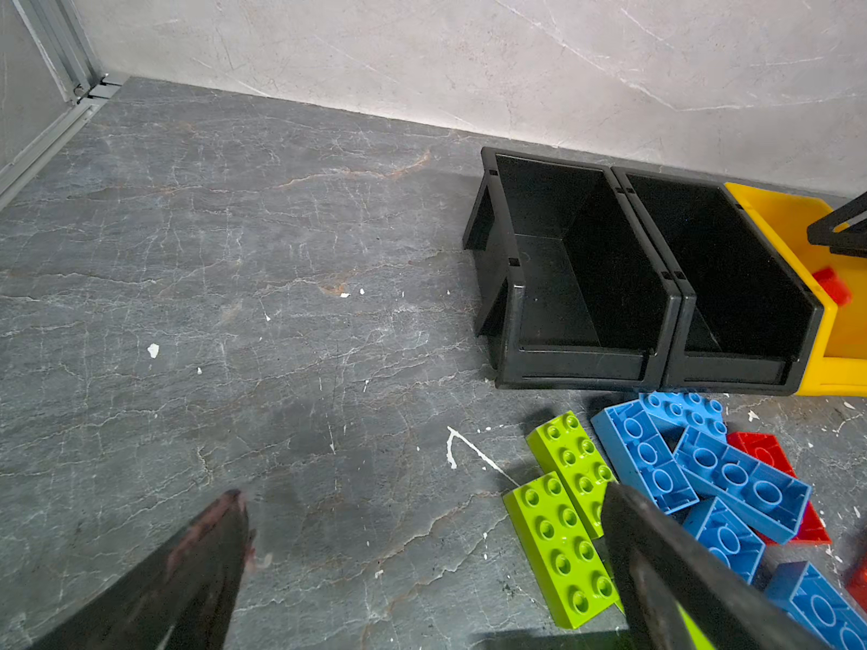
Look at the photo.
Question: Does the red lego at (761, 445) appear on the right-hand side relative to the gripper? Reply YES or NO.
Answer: YES.

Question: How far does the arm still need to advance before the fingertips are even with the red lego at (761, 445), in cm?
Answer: 13.4

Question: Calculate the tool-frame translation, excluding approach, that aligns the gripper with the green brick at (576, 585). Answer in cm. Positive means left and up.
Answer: [-7.8, -11.7]

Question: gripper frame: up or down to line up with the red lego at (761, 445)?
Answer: down

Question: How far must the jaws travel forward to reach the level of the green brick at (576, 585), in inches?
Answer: 1.9

